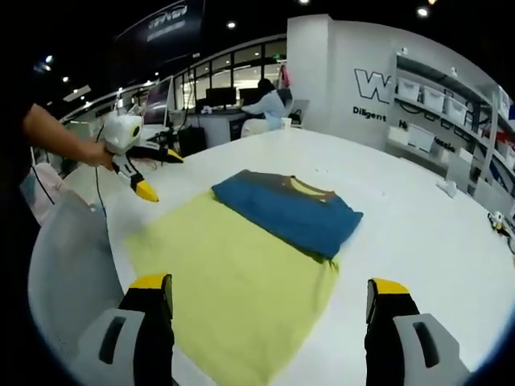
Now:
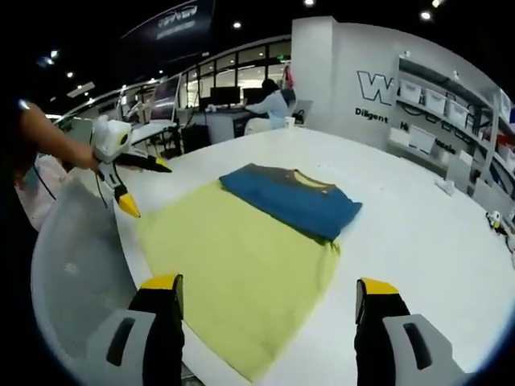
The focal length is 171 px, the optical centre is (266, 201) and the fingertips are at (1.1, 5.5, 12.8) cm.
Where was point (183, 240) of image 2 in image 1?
[174, 255]
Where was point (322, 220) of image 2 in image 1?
[320, 234]
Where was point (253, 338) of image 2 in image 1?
[247, 360]
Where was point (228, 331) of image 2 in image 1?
[220, 353]
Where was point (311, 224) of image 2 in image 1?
[309, 239]
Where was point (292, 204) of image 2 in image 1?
[288, 216]
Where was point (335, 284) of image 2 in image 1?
[333, 303]
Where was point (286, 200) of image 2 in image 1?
[282, 211]
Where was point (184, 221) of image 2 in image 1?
[174, 235]
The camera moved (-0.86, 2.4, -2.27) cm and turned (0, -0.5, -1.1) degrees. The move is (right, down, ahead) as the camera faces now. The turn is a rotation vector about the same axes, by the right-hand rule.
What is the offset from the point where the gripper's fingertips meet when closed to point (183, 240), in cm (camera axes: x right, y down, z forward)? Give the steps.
Same point in image 1: (174, 255)
Lens distortion: too large to triangulate
Depth ~ 27.5 cm
Right of the camera ~ -14.9 cm
Down from the camera ~ 6.9 cm
From the fingertips = (right, down, depth) - fingertips = (-14.9, 6.9, 27.5) - (1.1, 5.5, 12.8) = (-16.0, 1.4, 14.7) cm
Between the fingers? no
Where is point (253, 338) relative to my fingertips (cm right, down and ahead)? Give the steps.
Same point in image 1: (247, 360)
Lens distortion: too large to triangulate
Depth ~ 15.2 cm
Right of the camera ~ -1.5 cm
Down from the camera ~ 16.0 cm
From the fingertips = (right, down, depth) - fingertips = (-1.5, 16.0, 15.2) - (1.1, 5.5, 12.8) = (-2.6, 10.5, 2.4) cm
Between the fingers? no
